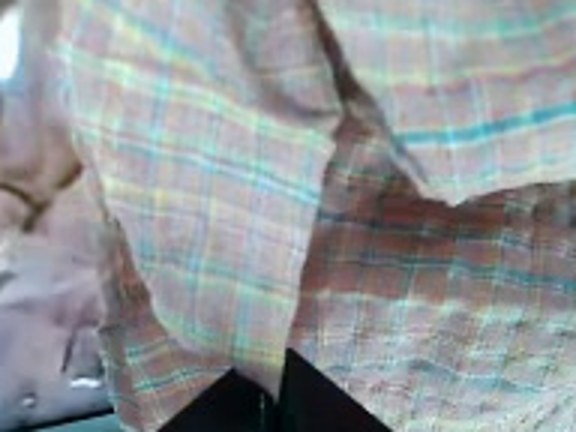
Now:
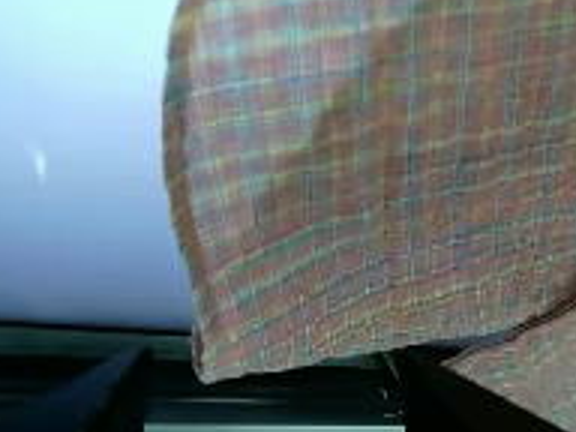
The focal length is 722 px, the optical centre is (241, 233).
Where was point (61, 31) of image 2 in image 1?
out of view
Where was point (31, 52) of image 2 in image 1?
out of view
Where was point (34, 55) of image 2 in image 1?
out of view
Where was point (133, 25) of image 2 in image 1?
out of view
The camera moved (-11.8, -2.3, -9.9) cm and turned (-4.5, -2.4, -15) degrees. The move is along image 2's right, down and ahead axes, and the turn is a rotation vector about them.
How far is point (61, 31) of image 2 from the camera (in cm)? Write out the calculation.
Same point in image 1: out of view, so can't triangulate
Depth by eye ≈ 21.3 cm
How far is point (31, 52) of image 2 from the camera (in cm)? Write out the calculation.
Same point in image 1: out of view, so can't triangulate
Depth by eye ≈ 21.4 cm
